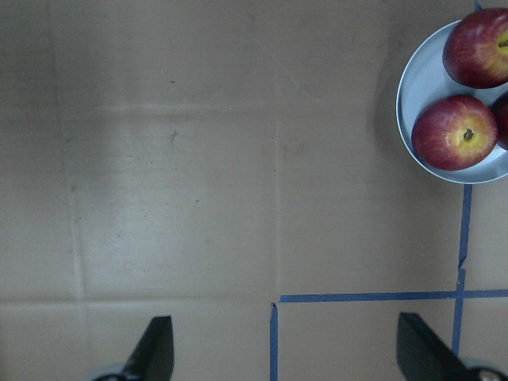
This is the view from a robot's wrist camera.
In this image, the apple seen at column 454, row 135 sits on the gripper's right.
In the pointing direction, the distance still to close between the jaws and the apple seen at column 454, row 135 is 8.6 inches.
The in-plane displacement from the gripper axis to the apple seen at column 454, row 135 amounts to 7.3 inches right and 3.6 inches up.
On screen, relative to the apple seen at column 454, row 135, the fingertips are lower.
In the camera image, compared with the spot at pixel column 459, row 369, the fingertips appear higher.
